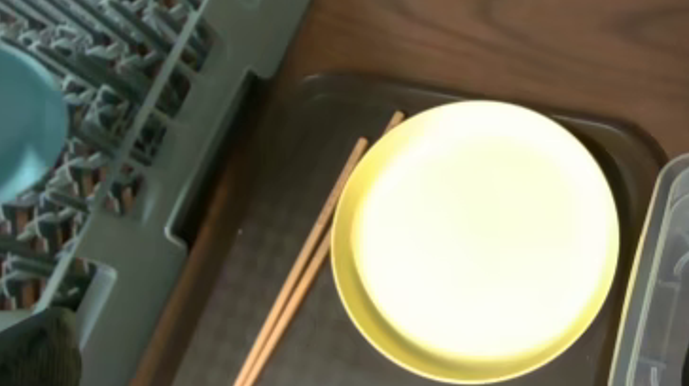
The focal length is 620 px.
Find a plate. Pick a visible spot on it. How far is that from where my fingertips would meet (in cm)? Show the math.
Where the fingertips would meet: pixel (372, 366), depth ≈ 9.5 cm
Plate: pixel (477, 216), depth ≈ 41.3 cm
Ahead = object depth − fingertip depth = 41.3 − 9.5 = 31.8 cm
Right of the fingertips ≈ 7.0 cm
Down from the fingertips ≈ 1.6 cm
Total distance = √(ahead² + right² + down²) = √(31.8² + 7.0² + 1.6²) = 32.6 cm
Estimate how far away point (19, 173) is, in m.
0.400
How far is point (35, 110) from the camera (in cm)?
40.2
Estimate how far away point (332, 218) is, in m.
0.451
